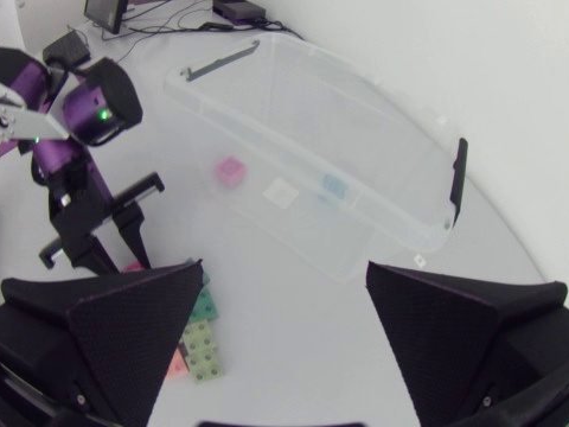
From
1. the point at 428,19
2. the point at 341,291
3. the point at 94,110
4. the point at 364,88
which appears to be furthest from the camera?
the point at 428,19

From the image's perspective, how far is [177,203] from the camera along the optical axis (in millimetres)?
347

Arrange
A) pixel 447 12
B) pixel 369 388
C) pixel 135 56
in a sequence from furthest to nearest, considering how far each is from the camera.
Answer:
1. pixel 135 56
2. pixel 447 12
3. pixel 369 388

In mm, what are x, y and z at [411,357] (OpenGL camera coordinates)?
(38, -45, -67)

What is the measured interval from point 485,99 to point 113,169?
0.67 m

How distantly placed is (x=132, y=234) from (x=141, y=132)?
25.9cm

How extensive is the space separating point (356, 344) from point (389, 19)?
2.096ft

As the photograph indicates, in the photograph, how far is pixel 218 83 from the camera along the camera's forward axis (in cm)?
28.8

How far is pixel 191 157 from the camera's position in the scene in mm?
395

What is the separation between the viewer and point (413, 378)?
0.07m

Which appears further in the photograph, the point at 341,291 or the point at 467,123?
the point at 467,123

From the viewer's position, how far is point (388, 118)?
0.955 feet

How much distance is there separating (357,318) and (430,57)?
0.52m

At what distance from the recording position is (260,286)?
304 millimetres

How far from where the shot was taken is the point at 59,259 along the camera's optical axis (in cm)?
27.0

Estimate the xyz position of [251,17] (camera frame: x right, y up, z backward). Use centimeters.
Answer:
(-11.4, 66.5, -73.6)

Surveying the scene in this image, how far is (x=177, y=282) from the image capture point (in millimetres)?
81

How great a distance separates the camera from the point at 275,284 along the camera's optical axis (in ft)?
1.01

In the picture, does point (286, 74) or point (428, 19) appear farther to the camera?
point (428, 19)

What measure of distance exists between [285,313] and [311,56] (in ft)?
1.02

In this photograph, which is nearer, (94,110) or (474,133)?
(94,110)

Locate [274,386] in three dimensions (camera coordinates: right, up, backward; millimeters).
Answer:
(-11, -183, -244)

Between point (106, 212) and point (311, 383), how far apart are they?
0.890 ft
